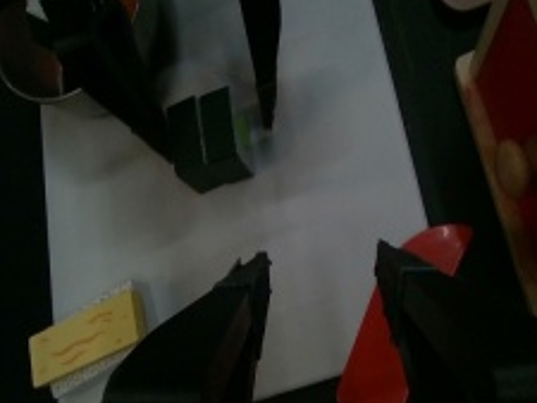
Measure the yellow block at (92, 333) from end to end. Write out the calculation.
Physical span ≈ 7.7 cm
Edge pixels: (31, 362), (142, 311)
Span in the image = √((142 - 31)² + (362 - 311)²) = 122 px
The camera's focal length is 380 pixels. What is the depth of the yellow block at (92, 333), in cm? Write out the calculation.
Depth = focal length × physical span / span in the image = 380 × 7.7 / 122 = 24.0 cm
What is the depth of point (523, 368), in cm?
7.2
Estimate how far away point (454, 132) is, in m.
0.251
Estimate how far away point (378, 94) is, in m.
0.263
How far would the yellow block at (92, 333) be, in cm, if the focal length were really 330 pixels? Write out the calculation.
Depth = focal length × physical span / span in the image = 330 × 7.7 / 122 = 20.8 cm
